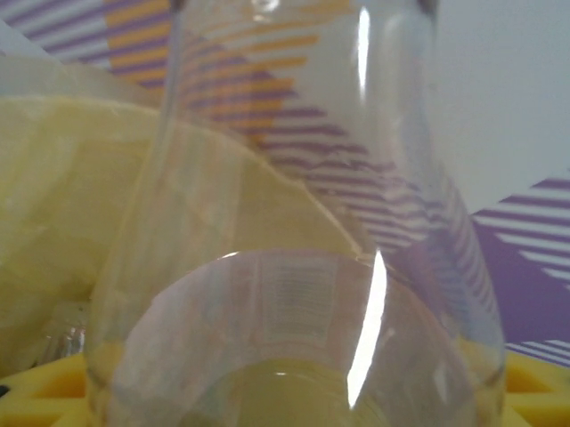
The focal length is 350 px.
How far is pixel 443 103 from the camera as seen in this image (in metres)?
0.111

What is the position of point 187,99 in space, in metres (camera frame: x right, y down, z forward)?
(-0.044, -0.054, 0.163)

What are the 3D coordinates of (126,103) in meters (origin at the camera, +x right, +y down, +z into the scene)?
(-0.067, -0.048, 0.150)

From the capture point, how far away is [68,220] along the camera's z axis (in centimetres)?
18.4

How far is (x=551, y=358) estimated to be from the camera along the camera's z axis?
0.192 meters

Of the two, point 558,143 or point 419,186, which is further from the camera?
point 419,186

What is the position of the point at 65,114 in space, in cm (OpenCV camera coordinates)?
(-8.8, -4.1, 14.2)

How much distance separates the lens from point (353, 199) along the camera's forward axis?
0.161 m

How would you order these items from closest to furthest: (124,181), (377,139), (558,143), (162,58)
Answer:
(558,143), (377,139), (162,58), (124,181)

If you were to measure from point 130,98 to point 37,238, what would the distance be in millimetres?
93

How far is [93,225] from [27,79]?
83 millimetres

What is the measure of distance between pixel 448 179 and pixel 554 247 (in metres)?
0.049

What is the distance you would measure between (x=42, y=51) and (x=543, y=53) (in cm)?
23.9

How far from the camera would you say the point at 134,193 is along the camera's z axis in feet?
0.630

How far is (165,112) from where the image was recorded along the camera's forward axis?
0.173m

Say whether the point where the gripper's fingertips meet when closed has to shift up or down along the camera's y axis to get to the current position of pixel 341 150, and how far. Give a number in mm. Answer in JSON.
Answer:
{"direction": "up", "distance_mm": 62}

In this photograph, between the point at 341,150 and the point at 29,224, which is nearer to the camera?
the point at 341,150

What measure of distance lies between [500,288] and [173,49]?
18.4 cm

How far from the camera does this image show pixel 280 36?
12.1cm

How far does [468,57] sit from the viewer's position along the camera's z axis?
3.86 inches

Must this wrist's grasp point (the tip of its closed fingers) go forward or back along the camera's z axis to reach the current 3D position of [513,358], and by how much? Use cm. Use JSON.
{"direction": "back", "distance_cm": 2.3}

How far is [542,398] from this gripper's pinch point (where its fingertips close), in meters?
0.055

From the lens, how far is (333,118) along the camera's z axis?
0.136 metres

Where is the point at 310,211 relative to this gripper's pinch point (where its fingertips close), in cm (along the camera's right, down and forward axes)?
(1.3, -3.7, 7.5)

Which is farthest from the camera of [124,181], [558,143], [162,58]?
[124,181]
